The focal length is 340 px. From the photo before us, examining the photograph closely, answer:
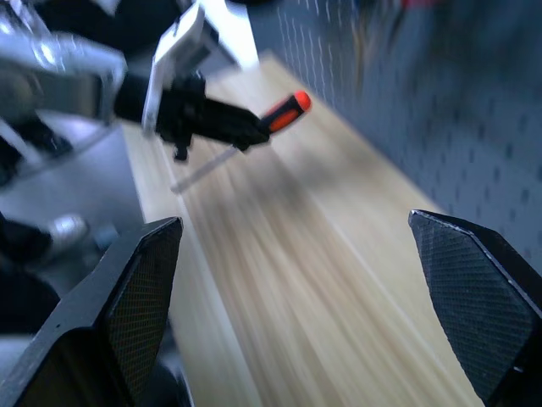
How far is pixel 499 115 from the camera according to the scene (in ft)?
0.742

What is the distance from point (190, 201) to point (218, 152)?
0.085 m

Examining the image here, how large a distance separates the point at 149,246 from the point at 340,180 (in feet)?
1.077

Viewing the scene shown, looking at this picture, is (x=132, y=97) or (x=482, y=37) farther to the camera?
(x=132, y=97)

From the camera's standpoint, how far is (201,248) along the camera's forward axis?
1.202 ft

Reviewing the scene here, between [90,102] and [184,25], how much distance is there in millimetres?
112

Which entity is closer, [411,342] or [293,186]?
[411,342]

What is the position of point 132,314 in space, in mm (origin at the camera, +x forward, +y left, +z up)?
(67, 27, -22)

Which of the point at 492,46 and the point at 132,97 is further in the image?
the point at 132,97

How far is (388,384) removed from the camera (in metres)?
0.251

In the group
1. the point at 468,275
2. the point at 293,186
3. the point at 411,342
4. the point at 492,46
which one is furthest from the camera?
the point at 293,186

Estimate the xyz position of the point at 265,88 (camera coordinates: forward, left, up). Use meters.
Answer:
(0.524, -0.002, 0.180)

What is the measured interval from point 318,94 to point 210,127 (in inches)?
8.25

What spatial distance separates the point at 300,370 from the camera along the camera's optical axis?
27.1cm

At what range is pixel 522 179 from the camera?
0.227 metres

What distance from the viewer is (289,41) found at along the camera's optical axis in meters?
0.517

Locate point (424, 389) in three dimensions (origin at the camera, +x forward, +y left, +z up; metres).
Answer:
(0.243, -0.119, -0.138)

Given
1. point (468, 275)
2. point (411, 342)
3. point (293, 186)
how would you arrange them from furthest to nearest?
point (293, 186) → point (411, 342) → point (468, 275)

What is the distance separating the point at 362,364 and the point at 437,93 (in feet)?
0.750

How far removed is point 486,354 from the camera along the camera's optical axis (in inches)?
2.73

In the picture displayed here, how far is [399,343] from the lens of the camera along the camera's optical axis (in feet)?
0.872

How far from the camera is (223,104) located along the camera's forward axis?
33.1cm

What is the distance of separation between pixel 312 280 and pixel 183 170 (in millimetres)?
237
